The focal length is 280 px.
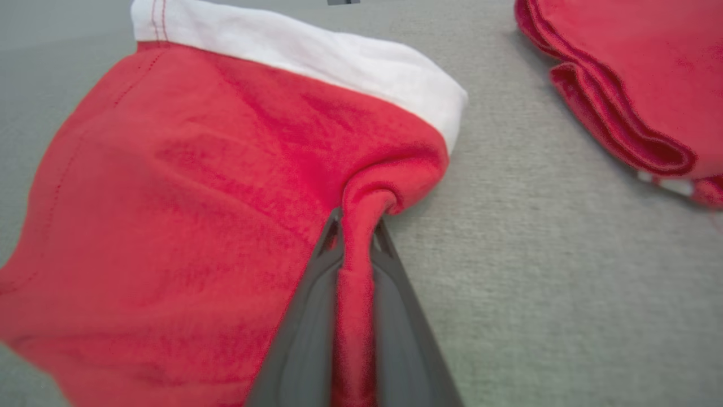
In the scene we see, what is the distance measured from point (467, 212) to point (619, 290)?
0.194ft

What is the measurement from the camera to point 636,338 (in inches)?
3.45

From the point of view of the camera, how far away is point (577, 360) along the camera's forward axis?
86 mm

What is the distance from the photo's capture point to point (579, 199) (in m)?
0.115

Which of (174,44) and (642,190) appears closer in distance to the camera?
(642,190)

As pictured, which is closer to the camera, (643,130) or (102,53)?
(643,130)

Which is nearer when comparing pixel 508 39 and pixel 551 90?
pixel 551 90

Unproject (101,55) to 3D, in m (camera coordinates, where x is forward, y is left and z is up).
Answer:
(0.250, 0.243, 0.136)

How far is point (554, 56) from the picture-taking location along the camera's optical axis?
15.5 cm

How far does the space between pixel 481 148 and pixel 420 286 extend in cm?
7.5

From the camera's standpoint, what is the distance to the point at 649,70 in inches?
4.69

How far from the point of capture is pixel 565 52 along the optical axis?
14.3 centimetres

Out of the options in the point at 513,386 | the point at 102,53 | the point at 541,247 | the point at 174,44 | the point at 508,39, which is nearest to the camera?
the point at 513,386

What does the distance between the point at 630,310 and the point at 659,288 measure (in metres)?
0.016

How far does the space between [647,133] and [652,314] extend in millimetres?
70

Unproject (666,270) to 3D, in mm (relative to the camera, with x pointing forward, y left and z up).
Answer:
(98, -115, -27)

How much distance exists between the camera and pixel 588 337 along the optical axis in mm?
89

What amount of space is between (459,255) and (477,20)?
0.665 ft

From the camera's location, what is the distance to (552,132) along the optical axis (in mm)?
136

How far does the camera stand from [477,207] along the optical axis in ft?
0.384

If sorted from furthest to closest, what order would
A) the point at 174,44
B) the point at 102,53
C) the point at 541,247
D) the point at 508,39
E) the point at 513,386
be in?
the point at 102,53 > the point at 508,39 > the point at 174,44 > the point at 541,247 > the point at 513,386

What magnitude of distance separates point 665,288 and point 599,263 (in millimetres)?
24

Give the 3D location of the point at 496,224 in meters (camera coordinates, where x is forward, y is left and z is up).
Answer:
(0.112, -0.056, -0.010)
